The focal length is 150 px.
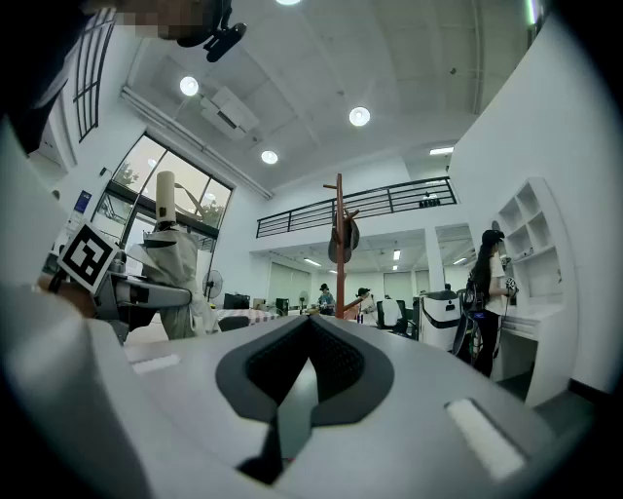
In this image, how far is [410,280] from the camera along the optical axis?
5.125 meters

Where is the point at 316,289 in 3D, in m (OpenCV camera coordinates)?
(0.204, 1.933, 6.238)

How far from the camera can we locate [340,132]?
134.79 inches

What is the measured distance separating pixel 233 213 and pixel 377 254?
15.250 feet

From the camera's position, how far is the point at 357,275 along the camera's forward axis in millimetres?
6082

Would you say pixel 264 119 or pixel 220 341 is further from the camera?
pixel 264 119

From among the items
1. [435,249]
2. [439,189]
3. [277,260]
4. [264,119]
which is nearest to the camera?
[435,249]

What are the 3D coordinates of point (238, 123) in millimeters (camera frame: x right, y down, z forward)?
(-1779, -2934, 2705)

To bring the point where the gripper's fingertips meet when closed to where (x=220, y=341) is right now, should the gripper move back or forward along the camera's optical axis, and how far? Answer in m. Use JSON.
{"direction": "back", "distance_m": 0.046}

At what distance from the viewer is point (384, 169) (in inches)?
142.11

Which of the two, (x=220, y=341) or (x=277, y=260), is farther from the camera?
(x=277, y=260)

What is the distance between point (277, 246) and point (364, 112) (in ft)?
13.745

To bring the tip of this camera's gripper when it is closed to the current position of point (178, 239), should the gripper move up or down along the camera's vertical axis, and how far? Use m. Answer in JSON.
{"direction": "up", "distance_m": 0.062}

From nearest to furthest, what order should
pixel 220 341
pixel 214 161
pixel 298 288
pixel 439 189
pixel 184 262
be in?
pixel 220 341 → pixel 184 262 → pixel 439 189 → pixel 214 161 → pixel 298 288

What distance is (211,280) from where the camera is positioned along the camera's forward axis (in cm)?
342.9

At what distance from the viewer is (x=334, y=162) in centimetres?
422.0

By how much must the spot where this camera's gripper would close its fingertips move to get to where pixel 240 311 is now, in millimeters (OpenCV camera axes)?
(-924, 808, 1614)

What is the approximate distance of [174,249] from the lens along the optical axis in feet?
0.556

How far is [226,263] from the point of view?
3946 mm

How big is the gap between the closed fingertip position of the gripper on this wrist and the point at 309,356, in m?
0.035

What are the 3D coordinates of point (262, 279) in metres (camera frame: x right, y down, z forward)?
(-1.729, 1.170, 4.891)

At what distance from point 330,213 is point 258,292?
3.463 meters

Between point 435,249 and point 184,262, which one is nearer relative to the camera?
point 184,262

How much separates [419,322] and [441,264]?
1.275 m

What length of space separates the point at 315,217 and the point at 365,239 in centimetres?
148.0

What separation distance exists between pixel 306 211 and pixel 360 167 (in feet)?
6.975

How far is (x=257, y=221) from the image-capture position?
196.39 inches
